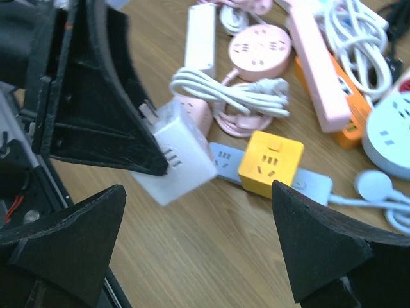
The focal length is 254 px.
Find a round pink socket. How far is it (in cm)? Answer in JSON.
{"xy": [260, 48], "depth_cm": 41.0}
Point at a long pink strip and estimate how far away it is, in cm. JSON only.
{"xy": [320, 71], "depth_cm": 32.1}
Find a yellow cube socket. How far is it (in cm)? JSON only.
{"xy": [270, 162], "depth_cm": 27.9}
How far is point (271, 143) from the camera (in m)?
0.284
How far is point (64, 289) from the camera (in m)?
0.087
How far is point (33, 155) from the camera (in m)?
0.480
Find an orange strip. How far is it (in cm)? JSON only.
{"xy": [360, 114], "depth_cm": 33.2}
